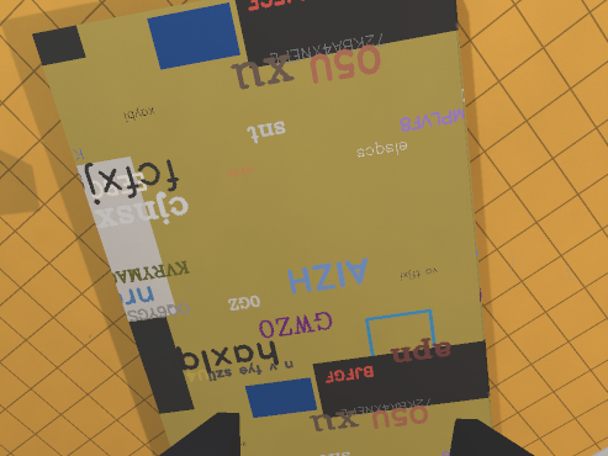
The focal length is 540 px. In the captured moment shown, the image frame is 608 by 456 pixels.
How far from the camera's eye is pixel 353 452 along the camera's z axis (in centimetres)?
23.4

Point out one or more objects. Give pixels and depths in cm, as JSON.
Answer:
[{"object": "book", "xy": [290, 213], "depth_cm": 19.5}]

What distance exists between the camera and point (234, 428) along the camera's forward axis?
0.11m

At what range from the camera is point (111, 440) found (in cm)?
25.3

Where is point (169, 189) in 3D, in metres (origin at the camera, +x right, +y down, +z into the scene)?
(-0.048, -0.014, 0.194)

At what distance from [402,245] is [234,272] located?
0.210 ft

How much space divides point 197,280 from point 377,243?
0.230ft

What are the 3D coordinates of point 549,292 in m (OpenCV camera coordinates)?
(0.099, 0.026, 0.215)

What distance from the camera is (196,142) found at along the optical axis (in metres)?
0.19

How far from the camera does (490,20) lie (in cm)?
17.9

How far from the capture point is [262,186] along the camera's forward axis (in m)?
0.19

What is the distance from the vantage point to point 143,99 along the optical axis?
182mm

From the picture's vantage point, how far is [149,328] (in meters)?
0.21

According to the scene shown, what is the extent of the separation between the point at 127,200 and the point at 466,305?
0.436 feet

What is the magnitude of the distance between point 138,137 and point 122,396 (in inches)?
4.84
